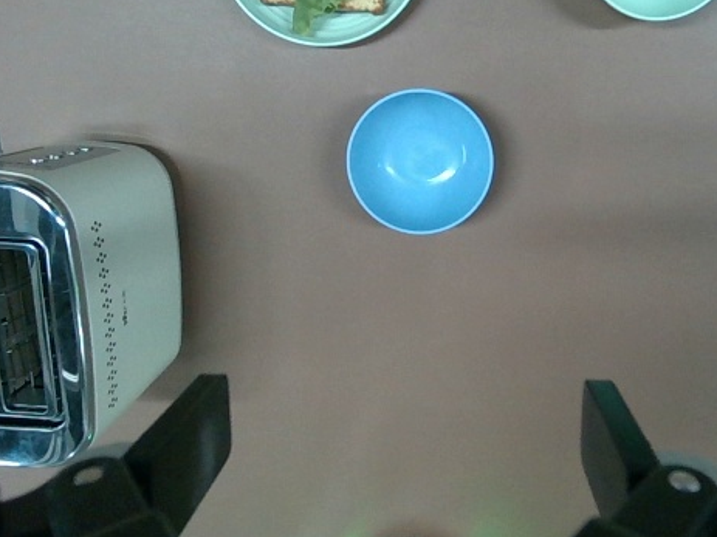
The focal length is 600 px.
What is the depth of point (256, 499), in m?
0.70
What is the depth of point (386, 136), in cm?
58.5
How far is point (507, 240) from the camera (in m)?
0.62
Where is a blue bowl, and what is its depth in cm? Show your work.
Position in the image: (420, 157)
Edge pixels: (347, 161), (493, 161)
Span in the image = 493 - 347 = 146 px
Real span ≈ 13.6 cm
Depth = focal length · real span / span in the image = 600 · 13.6 / 146 = 55.9 cm
